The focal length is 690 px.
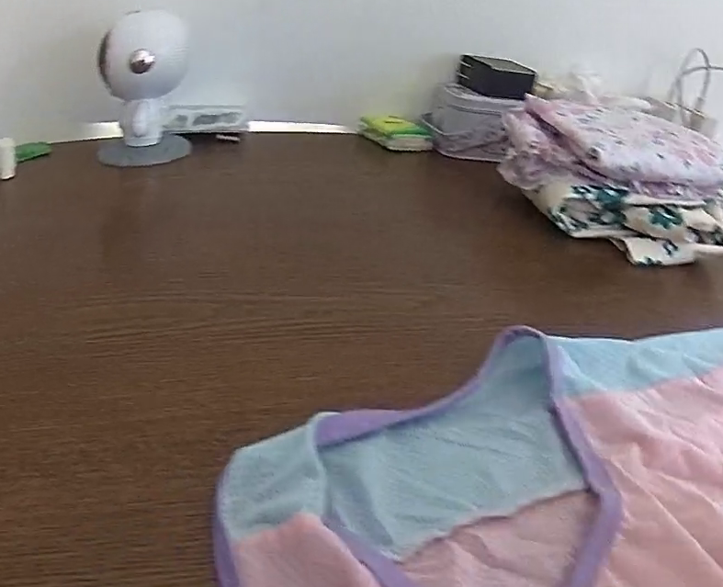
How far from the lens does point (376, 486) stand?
0.25 metres

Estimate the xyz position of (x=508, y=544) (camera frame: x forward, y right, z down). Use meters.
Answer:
(0.228, 0.052, 0.089)

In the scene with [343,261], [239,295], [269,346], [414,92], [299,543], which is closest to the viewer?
[299,543]

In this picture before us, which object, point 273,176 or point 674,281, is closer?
point 674,281

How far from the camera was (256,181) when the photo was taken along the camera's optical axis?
53.3 cm

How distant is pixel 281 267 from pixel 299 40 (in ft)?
1.07

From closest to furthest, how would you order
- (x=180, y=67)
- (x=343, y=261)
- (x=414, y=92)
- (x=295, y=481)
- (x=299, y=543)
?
(x=299, y=543), (x=295, y=481), (x=343, y=261), (x=180, y=67), (x=414, y=92)

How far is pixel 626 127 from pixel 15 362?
450 millimetres

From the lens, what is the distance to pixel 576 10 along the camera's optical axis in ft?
2.16

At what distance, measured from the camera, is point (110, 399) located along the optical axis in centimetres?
28.9

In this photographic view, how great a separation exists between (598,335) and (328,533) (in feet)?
0.75

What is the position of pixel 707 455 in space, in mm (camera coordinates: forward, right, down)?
(277, 158, 70)

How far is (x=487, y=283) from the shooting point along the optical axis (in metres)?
0.42

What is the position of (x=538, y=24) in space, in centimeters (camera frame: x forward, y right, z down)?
(66.1, 16.9, -28.9)

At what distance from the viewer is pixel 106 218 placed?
0.46 m

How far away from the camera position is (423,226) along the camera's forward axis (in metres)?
0.48

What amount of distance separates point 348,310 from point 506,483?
0.15m

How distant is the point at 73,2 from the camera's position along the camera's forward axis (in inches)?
22.38

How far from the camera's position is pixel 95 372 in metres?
0.31

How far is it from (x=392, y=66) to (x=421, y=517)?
1.734 feet

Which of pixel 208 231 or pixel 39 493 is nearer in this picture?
pixel 39 493

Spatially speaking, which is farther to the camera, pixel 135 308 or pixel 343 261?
pixel 343 261

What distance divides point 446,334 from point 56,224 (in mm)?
284
